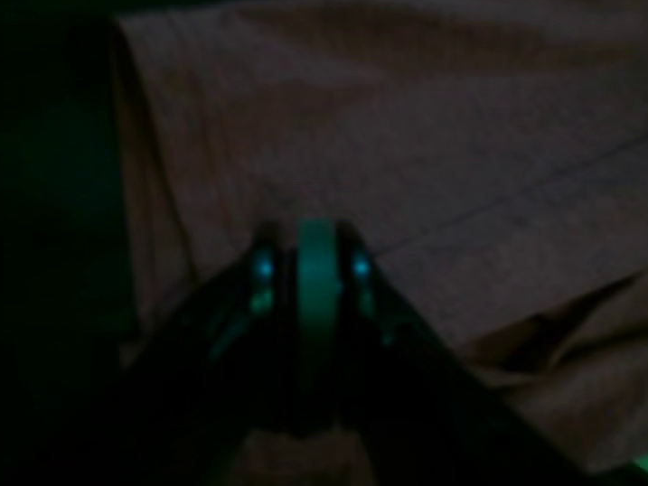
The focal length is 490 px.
Between the surface at (60, 122) and the surface at (505, 35), the one that lies farther from the camera is the surface at (505, 35).
In camera coordinates, the surface at (342, 128) has a depth of 179 mm.
From the lens, the surface at (276, 196) is about 177 mm away.
